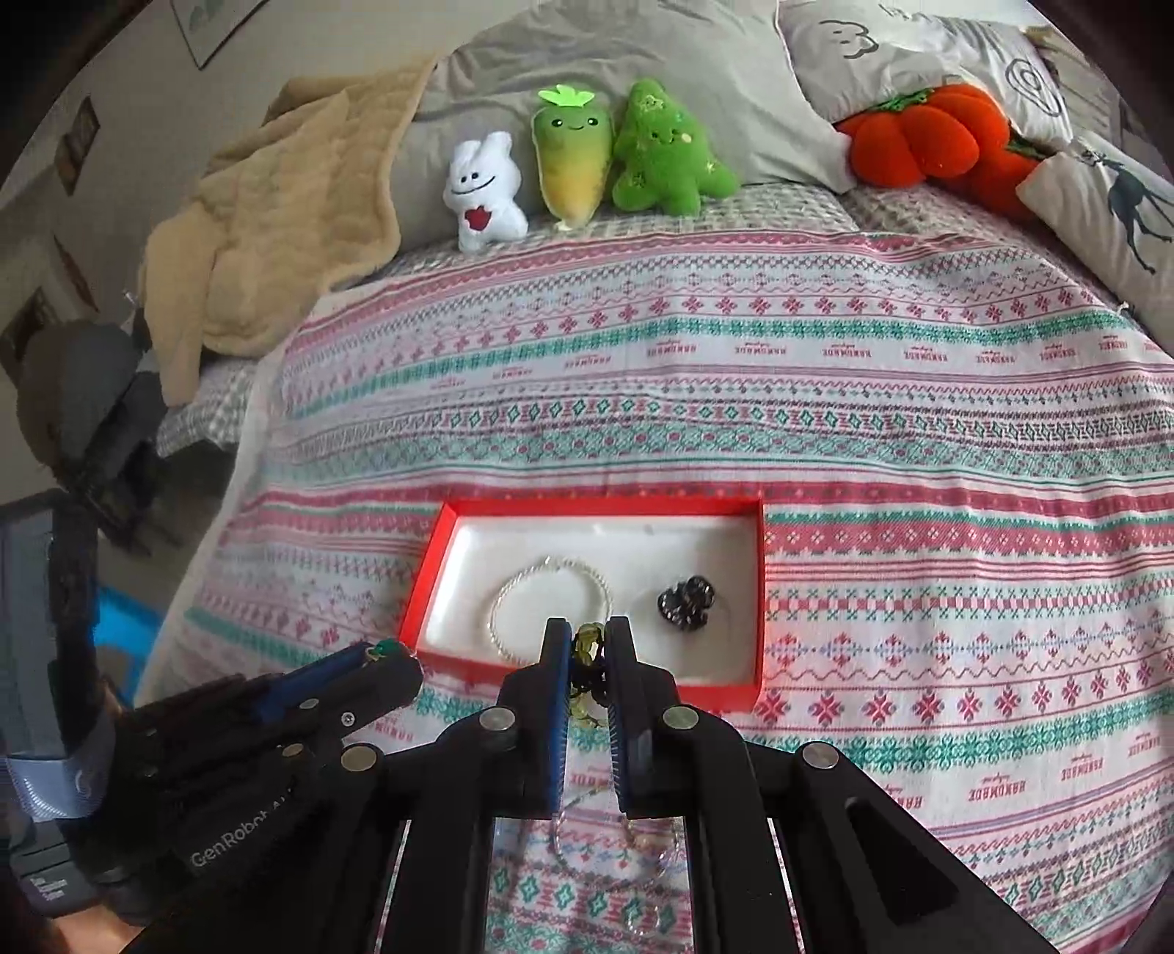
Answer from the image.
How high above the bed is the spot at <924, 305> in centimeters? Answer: 2.1 cm
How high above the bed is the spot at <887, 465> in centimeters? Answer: 0.0 cm
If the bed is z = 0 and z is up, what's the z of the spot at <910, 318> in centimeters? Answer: 1.7 cm
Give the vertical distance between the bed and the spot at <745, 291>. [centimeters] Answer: 1.6 cm
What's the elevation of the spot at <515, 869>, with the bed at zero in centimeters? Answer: 0.0 cm
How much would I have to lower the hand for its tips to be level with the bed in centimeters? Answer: 10.5 cm
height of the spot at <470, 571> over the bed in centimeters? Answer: 2.2 cm
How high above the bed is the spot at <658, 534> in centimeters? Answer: 2.8 cm
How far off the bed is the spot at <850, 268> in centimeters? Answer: 2.8 cm
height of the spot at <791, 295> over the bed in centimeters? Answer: 1.5 cm
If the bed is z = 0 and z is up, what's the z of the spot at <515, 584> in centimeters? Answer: 2.2 cm
